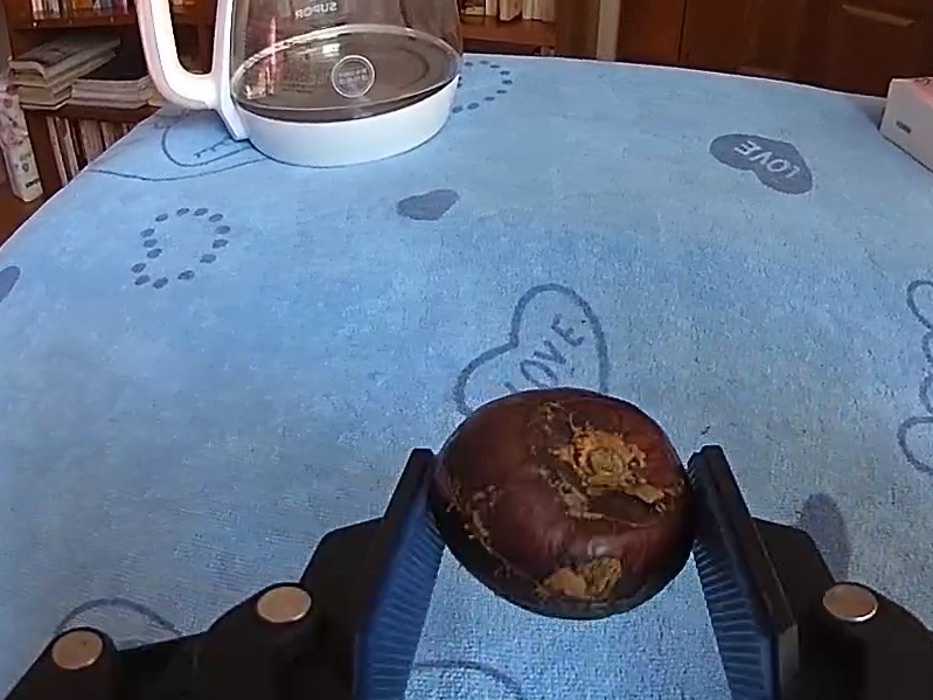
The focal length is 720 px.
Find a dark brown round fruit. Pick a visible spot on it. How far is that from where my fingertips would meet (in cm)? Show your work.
Where the fingertips would meet: pixel (565, 469), depth ≈ 13.1 cm
Dark brown round fruit: pixel (557, 494), depth ≈ 9.9 cm
Forward = object depth - fingertip depth = 9.9 - 13.1 = -3.2 cm
Right of the fingertips ≈ -0.1 cm
Down from the fingertips ≈ -0.5 cm
Total distance = sqrt(forward^2 + right^2 + down^2) = sqrt((-3.2)^2 + (-0.1)^2 + (-0.5)^2) = 3.2 cm
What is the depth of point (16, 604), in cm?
16.1
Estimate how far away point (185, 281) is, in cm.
29.6
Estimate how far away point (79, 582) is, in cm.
17.5
